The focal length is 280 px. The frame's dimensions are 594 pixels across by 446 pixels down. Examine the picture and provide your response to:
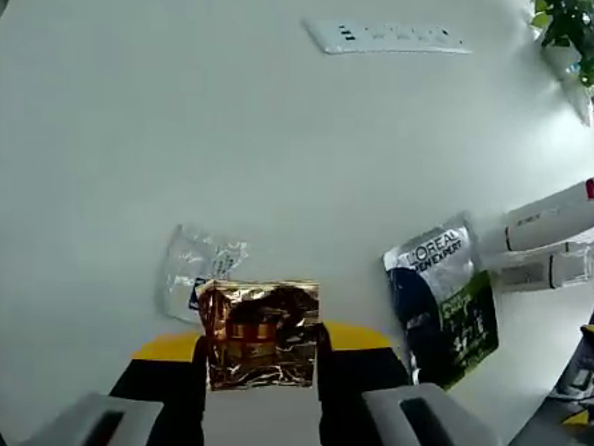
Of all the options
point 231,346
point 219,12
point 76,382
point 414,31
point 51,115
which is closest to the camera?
point 231,346

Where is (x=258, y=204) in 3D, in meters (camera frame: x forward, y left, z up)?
(0.203, 0.028, 0.013)

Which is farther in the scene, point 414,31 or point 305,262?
point 414,31

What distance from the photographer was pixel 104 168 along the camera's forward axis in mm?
180

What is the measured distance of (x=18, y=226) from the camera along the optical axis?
0.496 ft

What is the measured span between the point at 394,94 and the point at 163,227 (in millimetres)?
249

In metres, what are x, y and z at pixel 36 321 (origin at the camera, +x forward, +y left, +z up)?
(0.143, 0.202, -0.088)

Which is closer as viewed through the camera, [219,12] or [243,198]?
[243,198]

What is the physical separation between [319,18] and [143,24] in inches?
7.82

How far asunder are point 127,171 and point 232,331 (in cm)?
15.2

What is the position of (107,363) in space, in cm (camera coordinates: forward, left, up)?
(15.5, 13.4, -11.0)

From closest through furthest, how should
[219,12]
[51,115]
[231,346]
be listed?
1. [231,346]
2. [51,115]
3. [219,12]

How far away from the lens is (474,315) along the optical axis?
226 millimetres

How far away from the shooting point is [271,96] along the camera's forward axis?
0.22 meters

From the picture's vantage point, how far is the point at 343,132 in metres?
0.23

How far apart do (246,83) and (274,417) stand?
0.896 ft

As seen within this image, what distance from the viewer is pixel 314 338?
0.12m

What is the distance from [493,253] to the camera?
0.25 metres

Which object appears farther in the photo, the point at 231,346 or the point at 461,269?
the point at 461,269

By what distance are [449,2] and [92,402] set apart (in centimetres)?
66.8

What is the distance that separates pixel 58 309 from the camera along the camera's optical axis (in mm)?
152

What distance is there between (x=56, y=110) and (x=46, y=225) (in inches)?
4.45

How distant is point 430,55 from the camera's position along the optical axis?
290mm
